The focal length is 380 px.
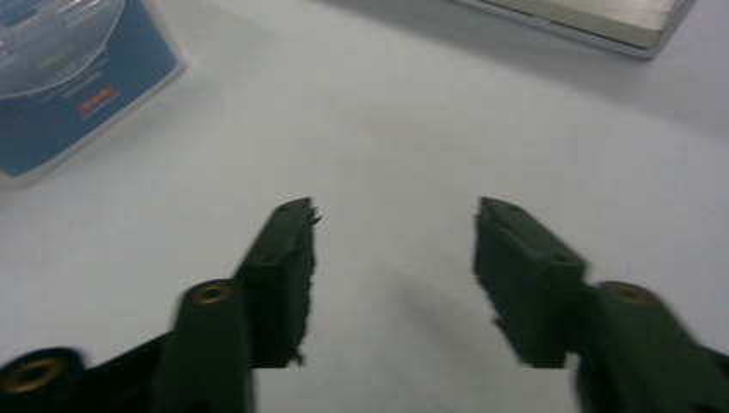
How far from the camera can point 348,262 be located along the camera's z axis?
6.06 inches

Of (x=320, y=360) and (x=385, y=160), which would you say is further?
(x=385, y=160)

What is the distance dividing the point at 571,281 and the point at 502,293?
0.018 m

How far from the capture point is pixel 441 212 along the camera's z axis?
0.162 metres

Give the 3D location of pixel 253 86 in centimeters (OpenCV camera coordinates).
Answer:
(-6.2, -6.7, 21.0)

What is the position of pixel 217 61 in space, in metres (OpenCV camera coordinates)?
(-0.088, -0.087, 0.223)

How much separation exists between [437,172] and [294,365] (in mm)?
101

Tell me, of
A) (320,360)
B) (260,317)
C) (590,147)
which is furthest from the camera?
(590,147)

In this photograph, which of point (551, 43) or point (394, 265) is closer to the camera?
point (394, 265)

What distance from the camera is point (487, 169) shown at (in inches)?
6.69

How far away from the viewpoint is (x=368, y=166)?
177 mm

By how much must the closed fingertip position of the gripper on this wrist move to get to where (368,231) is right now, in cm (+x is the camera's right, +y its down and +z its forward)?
(-0.7, 0.4, 4.7)

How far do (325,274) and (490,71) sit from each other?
139 millimetres

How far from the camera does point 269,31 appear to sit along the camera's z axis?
0.234 metres

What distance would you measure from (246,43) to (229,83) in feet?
0.113

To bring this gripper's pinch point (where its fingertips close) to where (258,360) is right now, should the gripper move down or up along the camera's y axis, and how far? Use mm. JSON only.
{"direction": "down", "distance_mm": 23}

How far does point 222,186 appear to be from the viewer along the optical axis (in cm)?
17.7

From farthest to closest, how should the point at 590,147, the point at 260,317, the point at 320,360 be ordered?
the point at 590,147 > the point at 320,360 > the point at 260,317

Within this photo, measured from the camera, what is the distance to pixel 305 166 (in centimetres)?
18.0

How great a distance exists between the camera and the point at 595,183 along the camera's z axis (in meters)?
0.161

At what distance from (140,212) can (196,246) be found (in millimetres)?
36

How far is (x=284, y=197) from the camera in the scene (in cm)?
17.2

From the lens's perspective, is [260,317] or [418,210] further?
[418,210]

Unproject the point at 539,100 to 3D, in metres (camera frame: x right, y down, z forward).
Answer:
(0.088, -0.053, 0.187)

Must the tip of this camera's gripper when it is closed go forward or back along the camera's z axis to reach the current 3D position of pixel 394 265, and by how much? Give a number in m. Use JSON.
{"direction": "forward", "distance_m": 0.039}

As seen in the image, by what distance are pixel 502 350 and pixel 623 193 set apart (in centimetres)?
8.7

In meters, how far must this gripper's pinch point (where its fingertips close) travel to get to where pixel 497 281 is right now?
0.036
